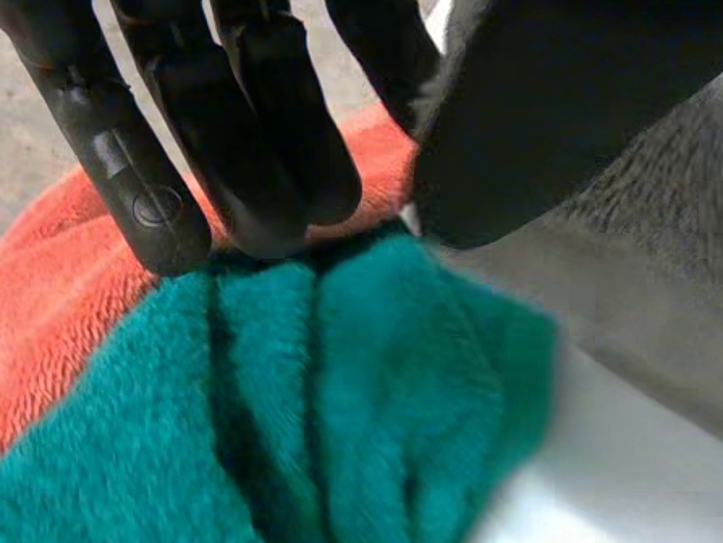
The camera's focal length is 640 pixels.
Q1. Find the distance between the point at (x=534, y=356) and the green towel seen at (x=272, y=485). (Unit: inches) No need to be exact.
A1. 3 inches

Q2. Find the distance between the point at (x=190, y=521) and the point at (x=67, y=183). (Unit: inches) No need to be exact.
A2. 8 inches

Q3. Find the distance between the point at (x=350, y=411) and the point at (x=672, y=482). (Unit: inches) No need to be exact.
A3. 3 inches

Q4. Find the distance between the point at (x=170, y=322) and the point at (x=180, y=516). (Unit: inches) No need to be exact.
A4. 2 inches

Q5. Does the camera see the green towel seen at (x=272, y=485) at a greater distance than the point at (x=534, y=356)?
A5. no

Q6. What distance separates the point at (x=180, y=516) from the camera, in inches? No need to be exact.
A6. 5 inches

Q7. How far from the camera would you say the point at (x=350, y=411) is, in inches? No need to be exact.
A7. 7 inches

